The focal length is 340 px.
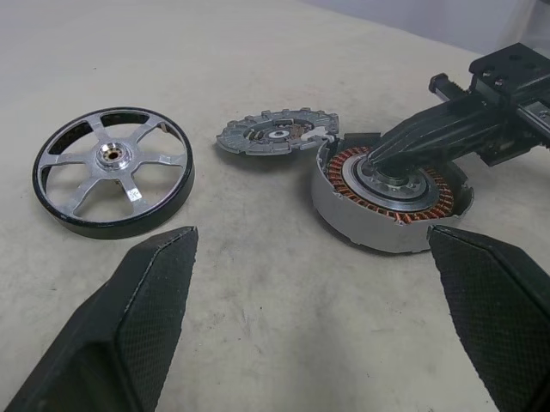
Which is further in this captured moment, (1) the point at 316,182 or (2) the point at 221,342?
(1) the point at 316,182

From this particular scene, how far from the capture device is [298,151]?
256 mm

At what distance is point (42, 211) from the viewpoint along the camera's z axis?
185 mm

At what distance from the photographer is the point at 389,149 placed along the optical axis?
189 millimetres

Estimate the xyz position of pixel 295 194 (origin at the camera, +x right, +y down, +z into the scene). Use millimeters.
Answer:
(13, -9, 219)

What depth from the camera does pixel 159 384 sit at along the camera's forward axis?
71 millimetres

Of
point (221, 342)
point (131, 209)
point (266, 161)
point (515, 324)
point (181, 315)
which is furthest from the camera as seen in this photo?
point (266, 161)

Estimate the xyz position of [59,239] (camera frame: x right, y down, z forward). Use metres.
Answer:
(-0.111, 0.016, 0.172)

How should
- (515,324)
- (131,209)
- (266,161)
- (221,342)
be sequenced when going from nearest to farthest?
(515,324)
(221,342)
(131,209)
(266,161)

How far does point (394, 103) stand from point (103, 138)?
250 millimetres

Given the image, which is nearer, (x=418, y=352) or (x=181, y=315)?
(x=181, y=315)

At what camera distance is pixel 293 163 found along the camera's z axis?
0.797ft

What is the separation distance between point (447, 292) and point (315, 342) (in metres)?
0.074

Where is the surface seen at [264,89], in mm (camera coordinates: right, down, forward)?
(-10, -111, 315)

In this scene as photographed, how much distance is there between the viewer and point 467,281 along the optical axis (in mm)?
81

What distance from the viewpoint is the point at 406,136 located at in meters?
0.188

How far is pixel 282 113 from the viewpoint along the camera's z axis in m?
0.258

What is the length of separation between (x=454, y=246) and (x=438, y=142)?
4.25 inches

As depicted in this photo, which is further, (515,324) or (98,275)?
(98,275)

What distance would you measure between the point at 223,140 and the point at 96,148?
0.079 metres

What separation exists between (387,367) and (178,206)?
0.434ft

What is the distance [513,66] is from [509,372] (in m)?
0.165

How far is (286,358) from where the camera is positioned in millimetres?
142
